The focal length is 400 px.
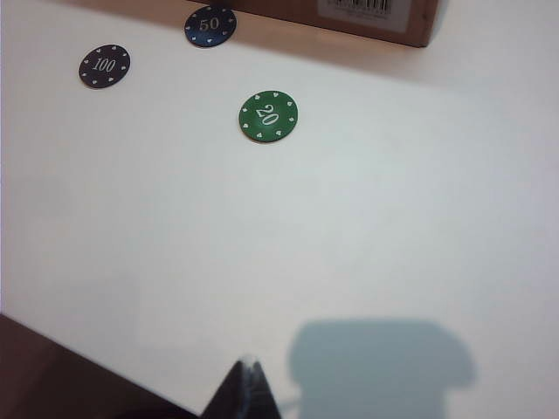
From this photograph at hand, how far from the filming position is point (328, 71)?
0.267m

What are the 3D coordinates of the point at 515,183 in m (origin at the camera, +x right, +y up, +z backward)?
(0.128, 0.014, -0.221)

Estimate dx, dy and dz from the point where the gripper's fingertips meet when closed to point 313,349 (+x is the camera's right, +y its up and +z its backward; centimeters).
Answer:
(2.3, -3.5, -10.7)

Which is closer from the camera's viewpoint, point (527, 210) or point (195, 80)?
point (527, 210)

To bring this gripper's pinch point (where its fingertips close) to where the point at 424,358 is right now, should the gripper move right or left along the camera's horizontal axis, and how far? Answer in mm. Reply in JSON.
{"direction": "right", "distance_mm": 77}

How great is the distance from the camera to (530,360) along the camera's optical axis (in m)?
0.188

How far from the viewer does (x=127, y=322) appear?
0.724 feet

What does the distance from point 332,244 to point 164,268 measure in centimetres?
9.7

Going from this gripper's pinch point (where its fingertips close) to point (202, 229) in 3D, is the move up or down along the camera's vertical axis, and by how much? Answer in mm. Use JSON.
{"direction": "up", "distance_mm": 25}

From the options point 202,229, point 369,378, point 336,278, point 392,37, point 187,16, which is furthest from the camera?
point 187,16

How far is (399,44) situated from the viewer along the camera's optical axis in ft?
0.877

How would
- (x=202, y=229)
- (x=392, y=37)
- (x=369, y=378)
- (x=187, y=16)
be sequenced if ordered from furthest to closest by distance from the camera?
(x=187, y=16)
(x=392, y=37)
(x=202, y=229)
(x=369, y=378)

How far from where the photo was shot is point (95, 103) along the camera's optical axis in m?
0.284

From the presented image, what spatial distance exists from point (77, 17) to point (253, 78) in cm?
16.6

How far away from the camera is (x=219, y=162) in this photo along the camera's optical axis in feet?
0.826

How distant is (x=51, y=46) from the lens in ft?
1.024

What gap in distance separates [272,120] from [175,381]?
162 mm

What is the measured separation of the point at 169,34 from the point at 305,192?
16.9cm

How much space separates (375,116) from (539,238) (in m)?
0.113

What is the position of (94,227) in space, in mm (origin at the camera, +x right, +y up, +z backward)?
(-117, -12, -246)

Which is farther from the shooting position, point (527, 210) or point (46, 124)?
point (46, 124)

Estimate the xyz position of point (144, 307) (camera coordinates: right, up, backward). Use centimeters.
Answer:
(-7.8, -5.6, -22.3)

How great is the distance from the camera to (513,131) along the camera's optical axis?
23.3 cm

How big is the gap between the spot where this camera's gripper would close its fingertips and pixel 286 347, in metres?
0.115

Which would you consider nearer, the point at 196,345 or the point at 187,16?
the point at 196,345

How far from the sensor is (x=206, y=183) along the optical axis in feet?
0.811

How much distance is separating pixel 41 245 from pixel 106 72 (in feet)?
0.437
